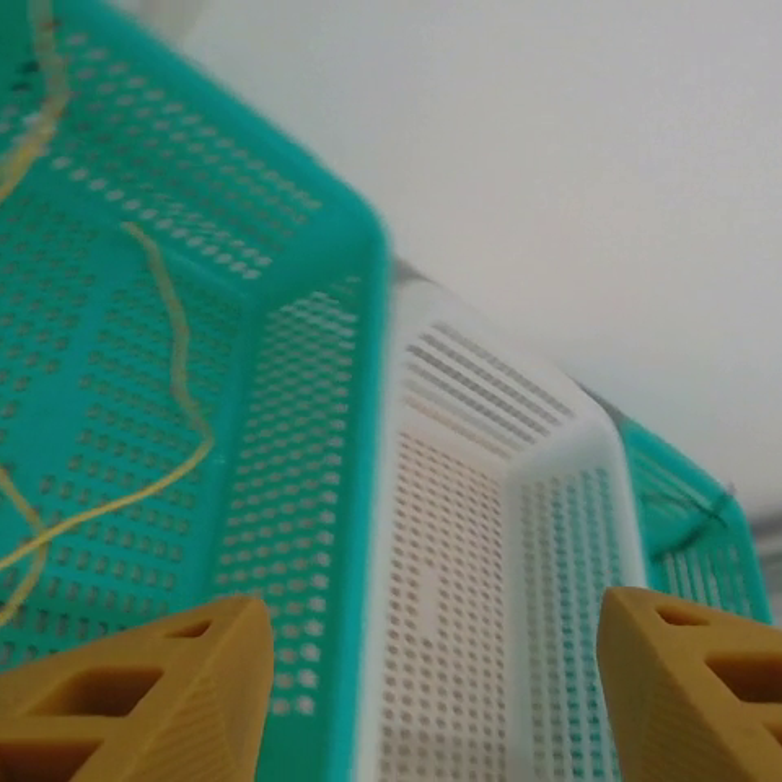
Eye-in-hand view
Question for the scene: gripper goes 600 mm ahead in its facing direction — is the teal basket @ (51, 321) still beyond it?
nope

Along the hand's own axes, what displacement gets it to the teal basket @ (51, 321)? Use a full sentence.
Measured from the fingertips in the gripper frame, the teal basket @ (51, 321) lies 201 mm to the left, 44 mm down and 246 mm forward.

